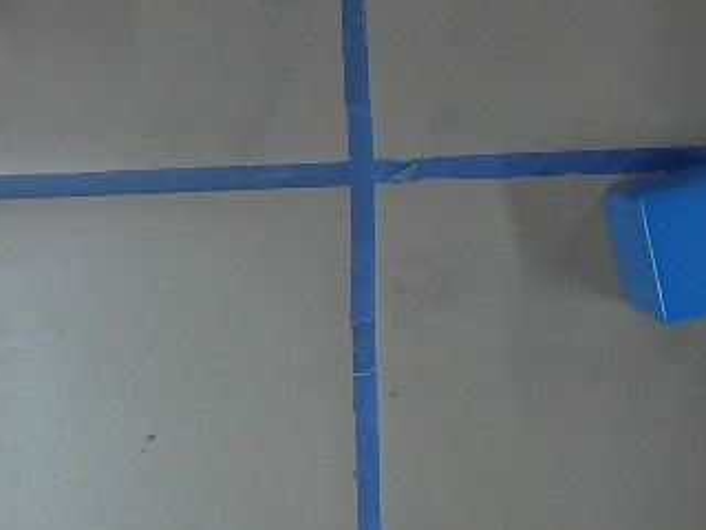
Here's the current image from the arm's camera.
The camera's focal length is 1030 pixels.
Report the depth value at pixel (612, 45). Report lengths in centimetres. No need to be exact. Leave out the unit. 42
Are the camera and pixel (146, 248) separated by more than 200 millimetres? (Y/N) Y.
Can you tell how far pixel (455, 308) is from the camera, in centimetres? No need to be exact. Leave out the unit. 43
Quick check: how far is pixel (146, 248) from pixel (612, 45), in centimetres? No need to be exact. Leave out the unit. 20
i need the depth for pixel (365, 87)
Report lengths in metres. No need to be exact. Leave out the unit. 0.42
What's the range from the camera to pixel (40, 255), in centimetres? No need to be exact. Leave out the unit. 42
